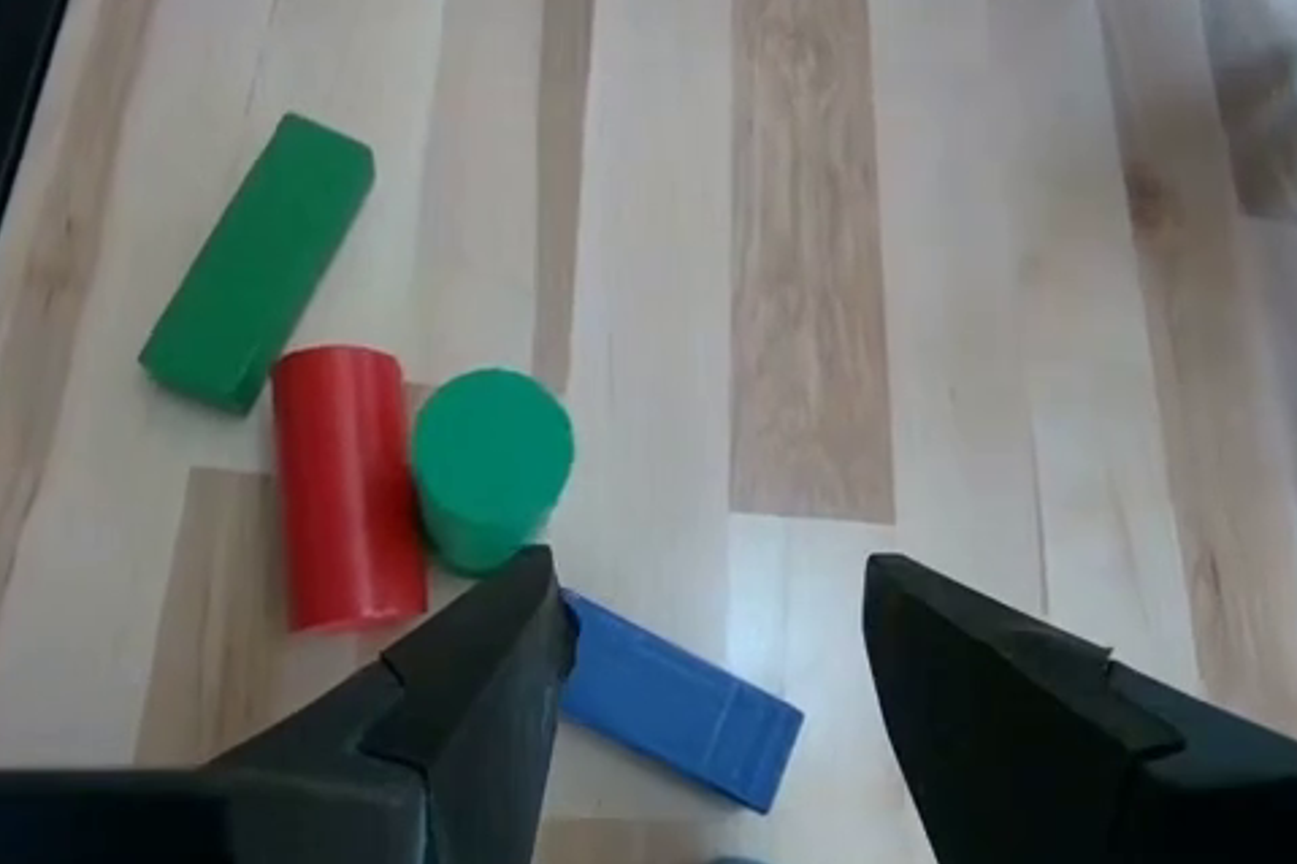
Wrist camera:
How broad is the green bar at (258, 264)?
2.6 centimetres.
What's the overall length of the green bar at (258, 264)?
7.5 centimetres.
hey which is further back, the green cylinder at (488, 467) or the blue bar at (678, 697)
The blue bar.
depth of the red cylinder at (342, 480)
18.4 centimetres.
